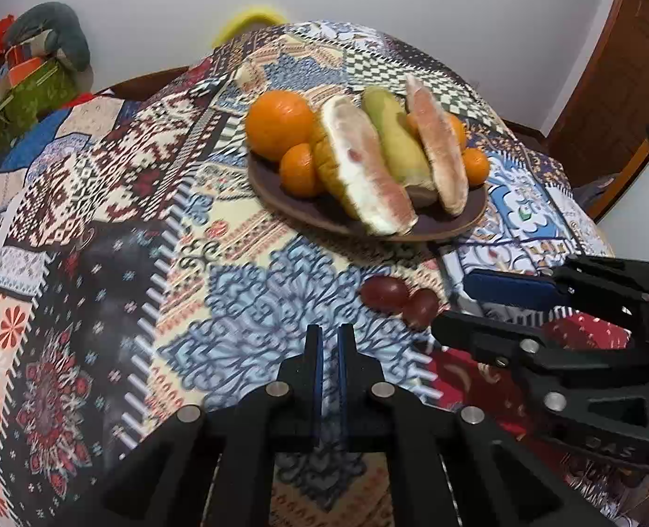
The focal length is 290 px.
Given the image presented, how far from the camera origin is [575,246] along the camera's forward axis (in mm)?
227

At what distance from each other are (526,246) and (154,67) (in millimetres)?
1579

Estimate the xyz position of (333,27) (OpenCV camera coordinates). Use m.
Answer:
(0.013, -0.458, 0.420)

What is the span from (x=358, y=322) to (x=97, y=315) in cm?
14.3

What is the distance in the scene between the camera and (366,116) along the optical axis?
0.199 m

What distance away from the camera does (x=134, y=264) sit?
14.3cm

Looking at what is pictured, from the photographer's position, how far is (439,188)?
17.0 cm

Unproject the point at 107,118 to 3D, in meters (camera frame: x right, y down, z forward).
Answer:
(-0.596, -0.391, 0.541)

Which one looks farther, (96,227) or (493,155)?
(493,155)

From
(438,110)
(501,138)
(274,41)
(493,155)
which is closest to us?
(438,110)

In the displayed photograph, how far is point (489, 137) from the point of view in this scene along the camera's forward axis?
30.6 cm

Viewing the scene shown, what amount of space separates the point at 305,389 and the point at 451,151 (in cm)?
18.5

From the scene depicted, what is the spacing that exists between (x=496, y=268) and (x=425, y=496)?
6.86 inches

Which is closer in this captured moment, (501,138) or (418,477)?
(418,477)

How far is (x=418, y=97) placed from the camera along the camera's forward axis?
0.164 m

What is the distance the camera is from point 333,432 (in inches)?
4.28

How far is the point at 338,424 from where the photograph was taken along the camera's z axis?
111 millimetres

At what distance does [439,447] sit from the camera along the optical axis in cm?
6.2

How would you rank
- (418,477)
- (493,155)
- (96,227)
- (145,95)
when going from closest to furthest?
(418,477) → (96,227) → (493,155) → (145,95)

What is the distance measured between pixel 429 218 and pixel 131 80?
900mm

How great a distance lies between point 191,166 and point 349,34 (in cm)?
45.5

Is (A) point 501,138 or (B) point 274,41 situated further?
(B) point 274,41

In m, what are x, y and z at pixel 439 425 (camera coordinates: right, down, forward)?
(0.031, 0.045, 0.065)
